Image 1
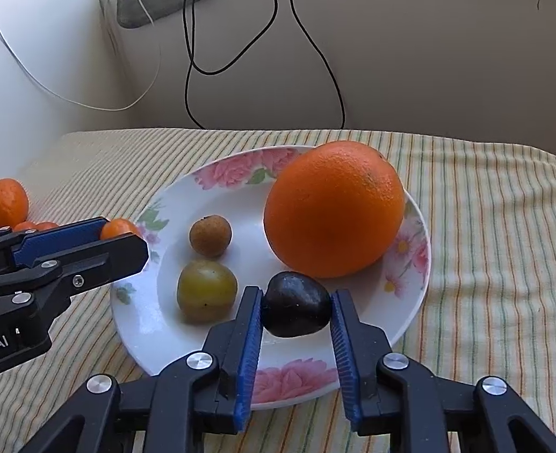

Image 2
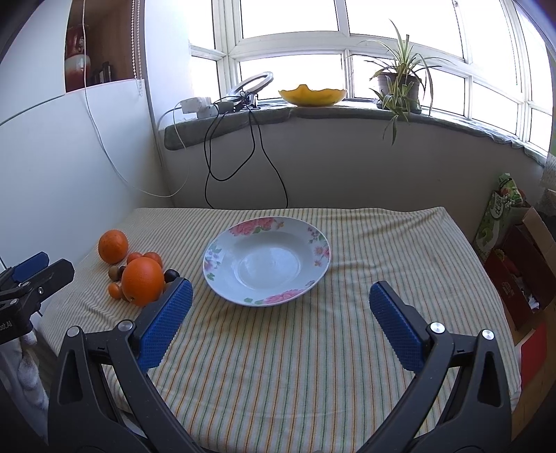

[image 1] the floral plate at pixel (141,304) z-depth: 16.4 cm
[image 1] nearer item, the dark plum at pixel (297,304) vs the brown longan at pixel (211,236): The dark plum
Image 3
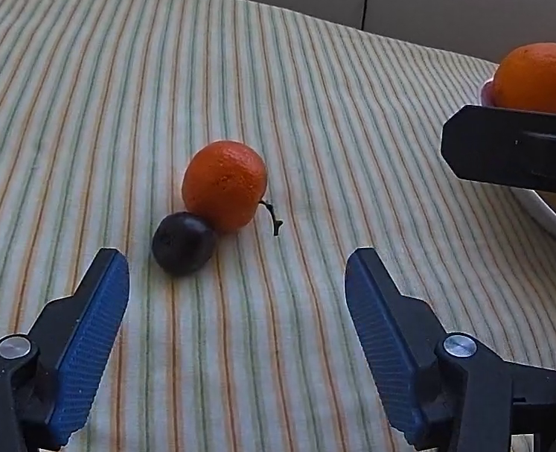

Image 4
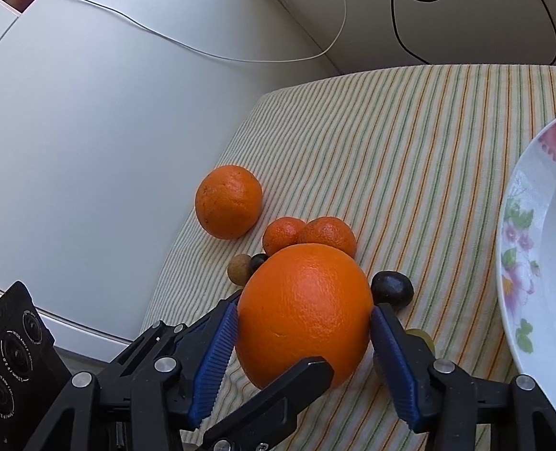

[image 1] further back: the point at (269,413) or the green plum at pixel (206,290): The green plum at pixel (206,290)
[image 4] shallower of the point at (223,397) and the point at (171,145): The point at (223,397)
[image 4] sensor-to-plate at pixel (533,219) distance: 10.1 cm
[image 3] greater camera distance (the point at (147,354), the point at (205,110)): The point at (205,110)
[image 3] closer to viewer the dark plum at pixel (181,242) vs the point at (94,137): The dark plum at pixel (181,242)
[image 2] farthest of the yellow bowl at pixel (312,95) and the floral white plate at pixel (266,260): The yellow bowl
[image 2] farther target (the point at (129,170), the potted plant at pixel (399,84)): The point at (129,170)
